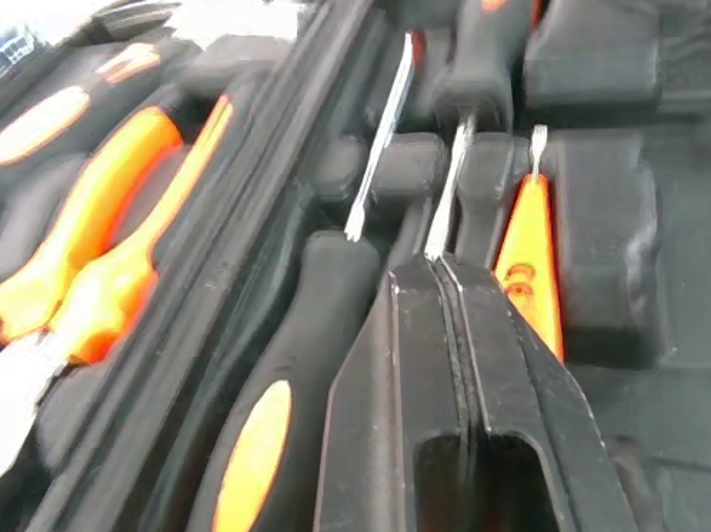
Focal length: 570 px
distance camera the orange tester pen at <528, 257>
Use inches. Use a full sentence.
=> Seen from the camera, the orange tester pen at <528, 257> lies at a depth of 4.3in.
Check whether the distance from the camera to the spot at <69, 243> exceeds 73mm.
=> Yes
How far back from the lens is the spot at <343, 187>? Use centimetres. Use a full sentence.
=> In camera coordinates, the spot at <343, 187> has a depth of 14.5cm.
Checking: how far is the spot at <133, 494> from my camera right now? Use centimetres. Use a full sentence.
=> The distance from the camera to the spot at <133, 494> is 10.2cm.
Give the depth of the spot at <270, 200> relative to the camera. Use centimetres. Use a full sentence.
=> In camera coordinates, the spot at <270, 200> has a depth of 14.0cm.
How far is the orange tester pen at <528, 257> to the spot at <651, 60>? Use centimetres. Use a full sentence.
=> Between the orange tester pen at <528, 257> and the spot at <651, 60>, the distance is 8.0cm.
